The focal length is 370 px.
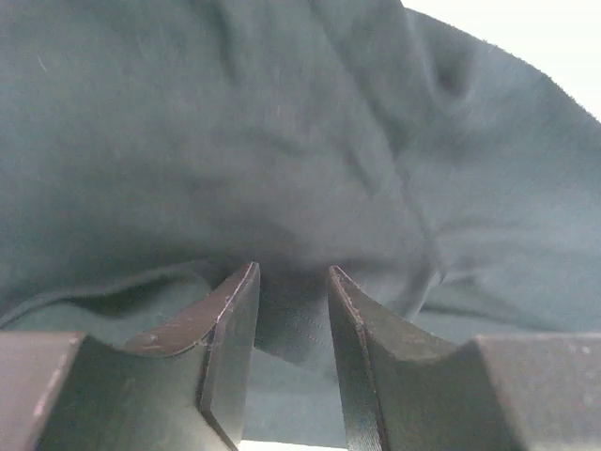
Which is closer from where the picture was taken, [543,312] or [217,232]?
[217,232]

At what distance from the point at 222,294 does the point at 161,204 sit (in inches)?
2.07

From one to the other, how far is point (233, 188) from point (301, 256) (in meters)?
0.042

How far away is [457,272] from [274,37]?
13.5 cm

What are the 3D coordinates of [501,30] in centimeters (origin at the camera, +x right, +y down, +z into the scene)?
(8.8, -8.4, 15.3)

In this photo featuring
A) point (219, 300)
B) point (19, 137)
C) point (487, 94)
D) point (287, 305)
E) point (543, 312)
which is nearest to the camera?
point (219, 300)

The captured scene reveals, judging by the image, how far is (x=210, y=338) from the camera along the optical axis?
78 mm

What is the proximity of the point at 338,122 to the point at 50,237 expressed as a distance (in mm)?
119

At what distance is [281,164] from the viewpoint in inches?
5.66

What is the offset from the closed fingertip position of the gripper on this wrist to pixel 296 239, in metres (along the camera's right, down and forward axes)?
(0.003, -0.014, 0.007)

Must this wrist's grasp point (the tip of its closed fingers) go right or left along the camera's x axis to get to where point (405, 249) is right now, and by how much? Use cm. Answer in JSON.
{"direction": "right", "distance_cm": 5.3}

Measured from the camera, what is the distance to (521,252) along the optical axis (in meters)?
0.186

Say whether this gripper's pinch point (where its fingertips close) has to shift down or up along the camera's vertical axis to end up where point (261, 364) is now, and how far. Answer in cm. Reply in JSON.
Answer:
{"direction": "down", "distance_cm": 5.0}

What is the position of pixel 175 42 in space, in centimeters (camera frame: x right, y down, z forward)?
(-3.9, -6.2, 12.2)

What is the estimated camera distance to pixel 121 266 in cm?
15.0

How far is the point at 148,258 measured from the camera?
0.151 m

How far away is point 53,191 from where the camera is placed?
133 mm

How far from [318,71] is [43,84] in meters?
0.092

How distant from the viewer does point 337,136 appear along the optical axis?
14.4 cm

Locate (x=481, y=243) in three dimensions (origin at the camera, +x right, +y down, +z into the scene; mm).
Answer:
(92, 7, 178)

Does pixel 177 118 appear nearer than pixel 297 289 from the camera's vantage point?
Yes

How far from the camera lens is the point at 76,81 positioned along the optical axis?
12.1 cm

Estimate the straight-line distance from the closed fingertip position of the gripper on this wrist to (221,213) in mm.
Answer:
37

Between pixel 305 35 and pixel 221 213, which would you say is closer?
pixel 305 35

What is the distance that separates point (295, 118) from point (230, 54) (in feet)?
0.103

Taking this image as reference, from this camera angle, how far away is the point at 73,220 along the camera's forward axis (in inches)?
5.44

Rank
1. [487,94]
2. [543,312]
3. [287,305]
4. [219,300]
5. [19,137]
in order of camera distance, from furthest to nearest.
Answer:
[543,312] > [287,305] > [487,94] > [19,137] > [219,300]
